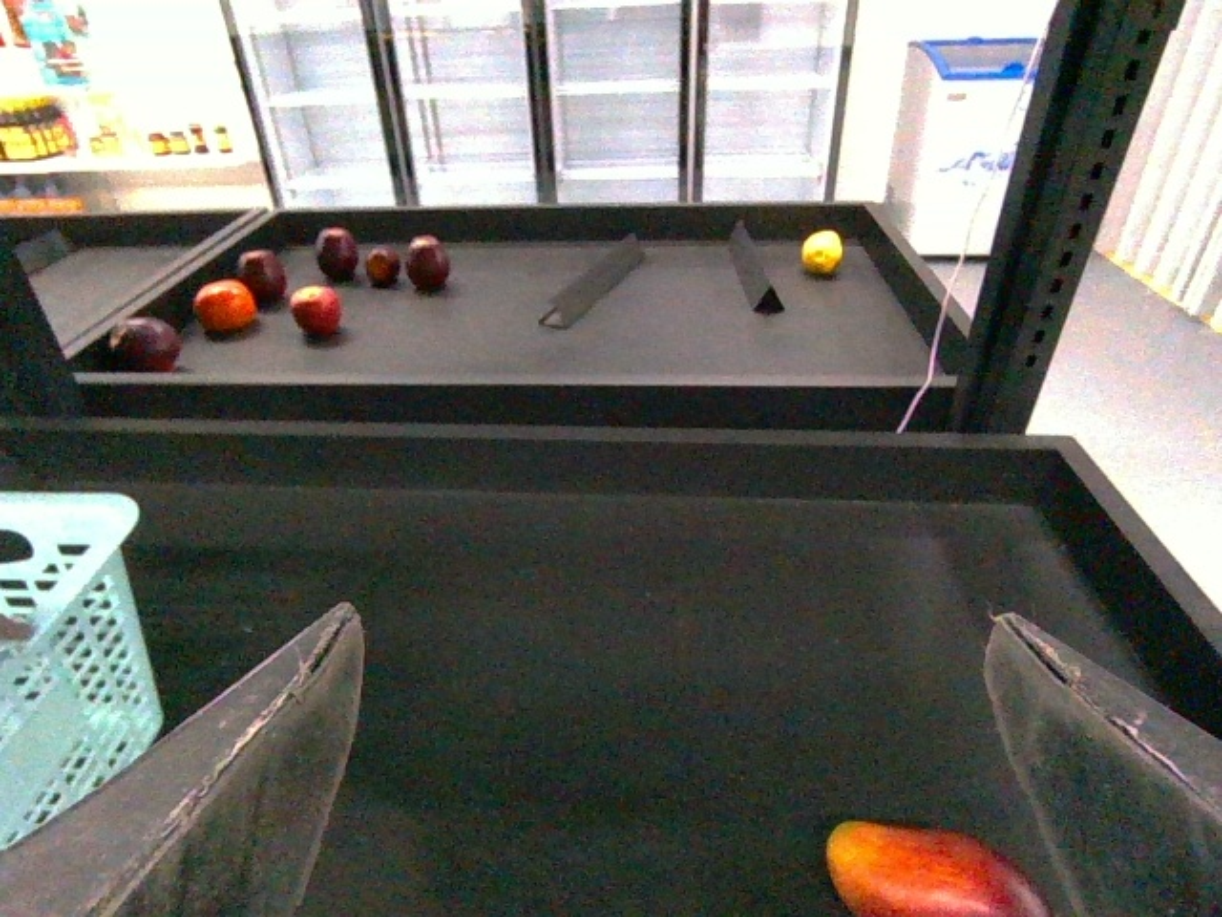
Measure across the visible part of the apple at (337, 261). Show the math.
Real size ≈ 9.6 cm
Opposite edges: (337, 228), (337, 281)
Apparent size = 281 - 228 = 53 px
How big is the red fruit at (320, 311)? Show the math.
Real size ≈ 7.5 cm
Opposite edges: (291, 311), (340, 311)
Apparent size = 340 - 291 = 49 px
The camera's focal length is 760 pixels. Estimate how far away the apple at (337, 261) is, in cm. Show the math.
Depth = focal length * real size / apparent size = 760 * 9.6 / 53 = 137.7 cm
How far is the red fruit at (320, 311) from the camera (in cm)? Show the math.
Depth = focal length * real size / apparent size = 760 * 7.5 / 49 = 116.3 cm
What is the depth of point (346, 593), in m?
0.694
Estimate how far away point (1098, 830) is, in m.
0.081
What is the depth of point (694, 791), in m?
0.516
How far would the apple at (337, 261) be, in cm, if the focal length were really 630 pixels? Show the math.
Depth = focal length * real size / apparent size = 630 * 9.6 / 53 = 114.1 cm
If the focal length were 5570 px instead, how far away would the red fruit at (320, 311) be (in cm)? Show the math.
Depth = focal length * real size / apparent size = 5570 * 7.5 / 49 = 852.6 cm
